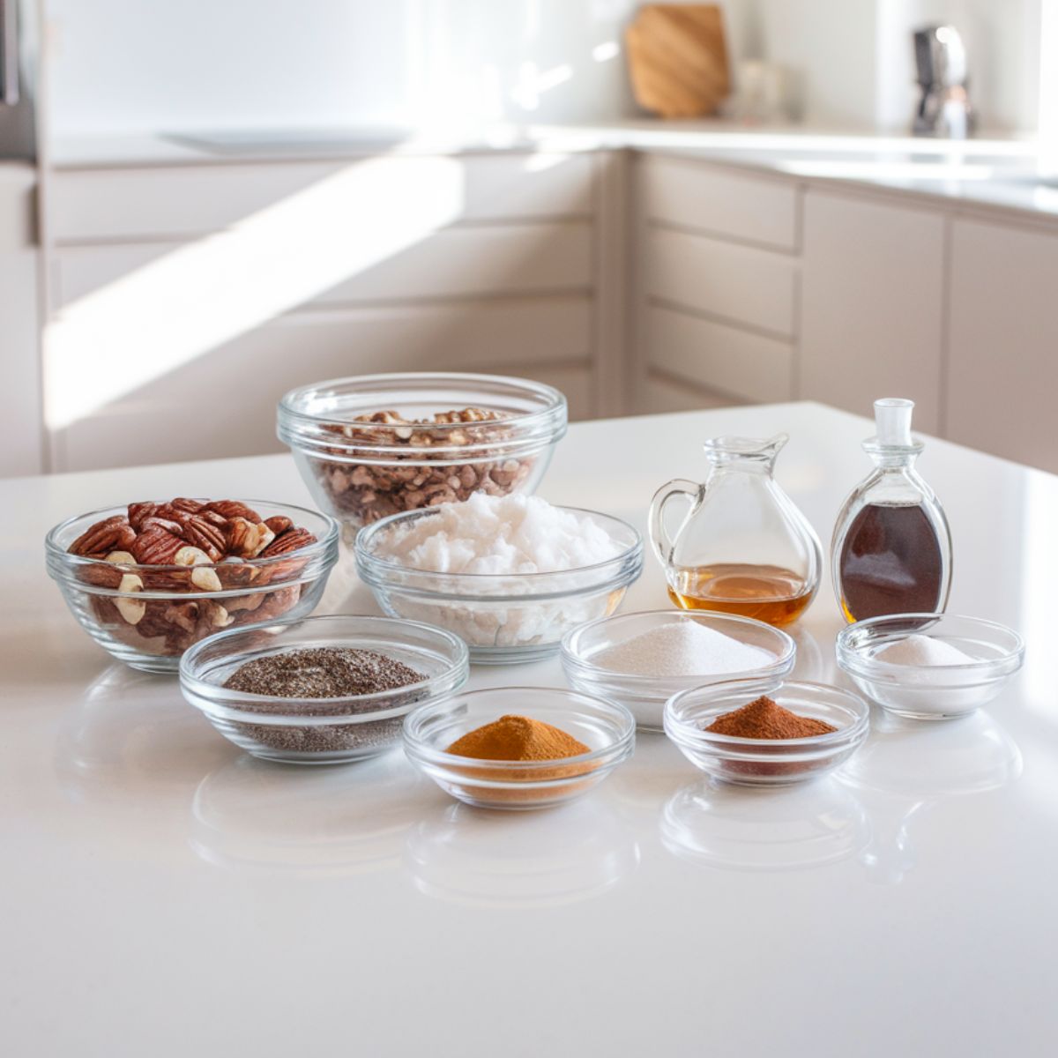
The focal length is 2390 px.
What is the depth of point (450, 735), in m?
1.041
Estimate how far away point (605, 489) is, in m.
1.516
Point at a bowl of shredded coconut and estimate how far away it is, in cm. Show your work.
Location: (501, 571)
Edges: (356, 567), (638, 573)
Apparent span = √((638 - 356)² + (573 - 567)²) = 282 px
Actual span ≈ 13.8 cm
Distance = focal length · actual span / apparent span = 2390 · 13.8 / 282 = 117.0 cm
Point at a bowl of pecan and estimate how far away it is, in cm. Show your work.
Location: (189, 571)
Edges: (59, 586), (337, 552)
Apparent span = √((337 - 59)² + (586 - 552)²) = 280 px
Actual span ≈ 13.5 cm
Distance = focal length · actual span / apparent span = 2390 · 13.5 / 280 = 115.2 cm
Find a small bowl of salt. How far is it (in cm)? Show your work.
Location: (670, 656)
Edges: (562, 665), (794, 645)
Apparent span = √((794 - 562)² + (665 - 645)²) = 233 px
Actual span ≈ 10.8 cm
Distance = focal length · actual span / apparent span = 2390 · 10.8 / 233 = 110.8 cm
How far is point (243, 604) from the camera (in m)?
1.152
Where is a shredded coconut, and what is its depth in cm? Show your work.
Location: (499, 539)
Edges: (379, 543), (615, 540)
Apparent span = √((615 - 379)² + (543 - 540)²) = 236 px
Actual span ≈ 11.8 cm
Distance = focal length · actual span / apparent span = 2390 · 11.8 / 236 = 119.5 cm
